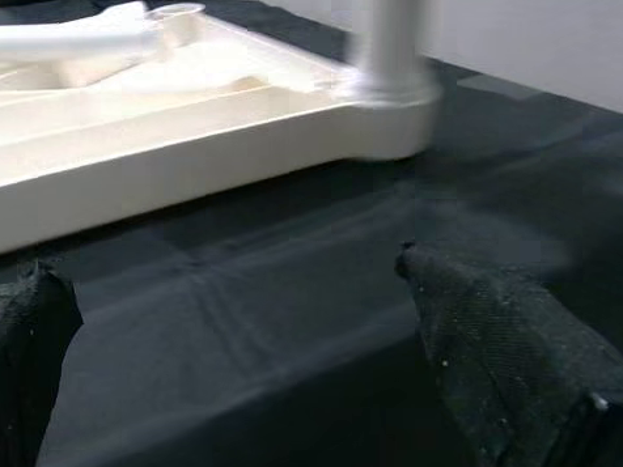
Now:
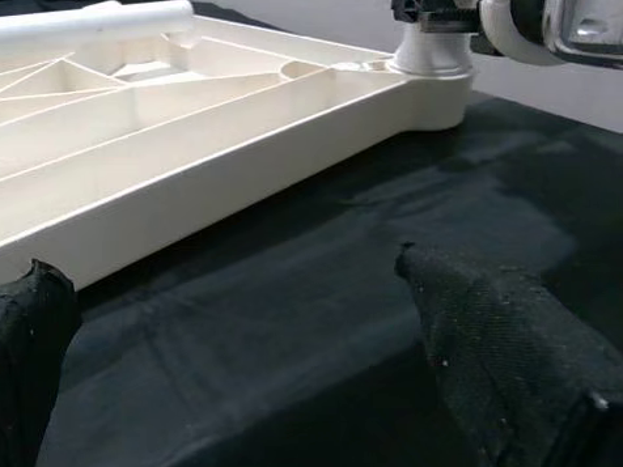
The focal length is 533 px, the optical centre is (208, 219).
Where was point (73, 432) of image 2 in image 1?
[140, 384]
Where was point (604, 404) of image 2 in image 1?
on the gripper
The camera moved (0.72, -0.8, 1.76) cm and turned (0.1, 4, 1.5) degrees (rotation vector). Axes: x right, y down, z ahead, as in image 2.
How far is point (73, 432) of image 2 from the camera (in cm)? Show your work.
Match in image 1: (140, 384)
Lens distortion: small
Corrected for the turn = (140, 384) rotated by (-0.1, -4, -1.5) degrees = (106, 389)
Parallax in y = 389 - 432 = -43 px
Pixels from centre = 389 - 219 = 170 px
Depth = (focal length * move down - pixels from centre * move ahead) / parallax = (533 * (-0.8) - 170 * 1.76) / (-43) = (-426.4 - 299.2) / (-43) = -725.6 / (-43) = 16.9 cm
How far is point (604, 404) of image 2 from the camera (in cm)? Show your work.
Match in image 1: it moves with the camera, so can't triangulate
Depth by eye ≈ 5.8 cm
